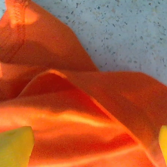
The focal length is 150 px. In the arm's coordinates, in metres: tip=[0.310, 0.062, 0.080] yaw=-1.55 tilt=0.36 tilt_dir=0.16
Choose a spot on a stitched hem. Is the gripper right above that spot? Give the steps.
Stitched hem: pixel (15, 15)
Going straight down, the gripper lands at: (98, 105)
Gap right in the picture ≈ -0.075 m
Gap up in the picture ≈ 0.090 m
Picture right, in the arm's axes = (cos(yaw), sin(yaw)) = (cos(-1.55), sin(-1.55)) = (0.021, -1.000)
Picture up, in the arm's axes = (-sin(yaw), cos(yaw)) = (1.000, 0.021)
Move = gap right · picture right + gap up · picture up = -0.075 · (0.021, -1.000) + 0.090 · (1.000, 0.021) = (0.088, 0.077) m
Goal = tip + move = (0.310, 0.062) + (0.088, 0.077) = (0.398, 0.139) m
Distance to move = √(0.088² + 0.077²) = 0.117 m
Lined up (within 0.02 m)? 0.117 ≥ 0.02, so no
